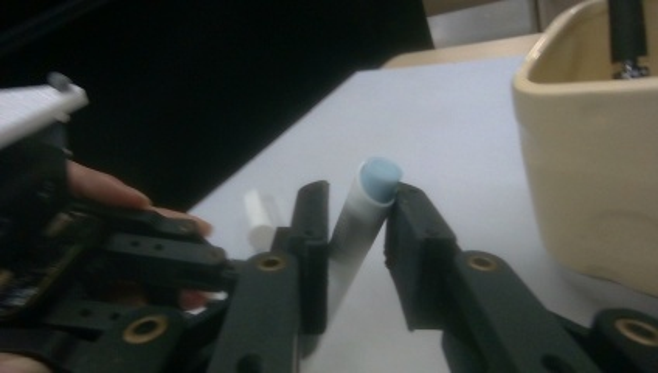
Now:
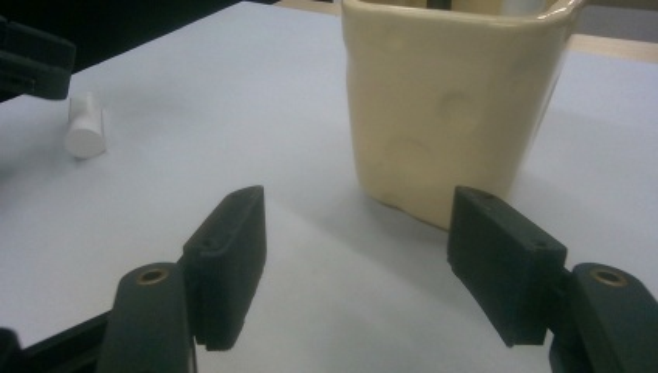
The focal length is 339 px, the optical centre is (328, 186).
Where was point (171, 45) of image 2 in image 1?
[307, 131]
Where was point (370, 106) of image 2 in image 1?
[563, 183]
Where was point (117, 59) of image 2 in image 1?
[267, 153]
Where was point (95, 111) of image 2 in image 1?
[263, 205]
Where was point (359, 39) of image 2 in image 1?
[543, 122]
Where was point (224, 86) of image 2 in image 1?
[363, 161]
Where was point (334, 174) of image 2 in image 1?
[509, 243]
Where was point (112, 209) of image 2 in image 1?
hidden
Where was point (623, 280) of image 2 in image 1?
on the gripper
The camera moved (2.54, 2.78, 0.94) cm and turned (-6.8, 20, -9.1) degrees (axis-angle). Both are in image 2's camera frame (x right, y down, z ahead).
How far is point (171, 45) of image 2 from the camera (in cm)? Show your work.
In image 1: (307, 131)
Lens distortion: small
Without the rotation = (307, 131) rotated by (6.8, -20, 9.1) degrees = (192, 69)
Parallax in y = 69 - 45 = 24 px
Pixels from centre = 69 - 186 = -117 px
Depth = (focal length · move down - pixels from centre · move ahead) / parallax = (339 · 2.78 - (-117) · 0.94) / 24 = (942.42 - (-109.98)) / 24 = 1052.4 / 24 = 43.9 cm
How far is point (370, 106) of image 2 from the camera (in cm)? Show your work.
In image 1: (563, 183)
Lens distortion: small
Without the rotation = (563, 183) rotated by (6.8, -20, 9.1) degrees = (419, 169)
Parallax in y = 169 - 106 = 63 px
Pixels from centre = 169 - 186 = -17 px
Depth = (focal length · move down - pixels from centre · move ahead) / parallax = (339 · 2.78 - (-17) · 0.94) / 63 = (942.42 - (-15.98)) / 63 = 958.4 / 63 = 15.2 cm
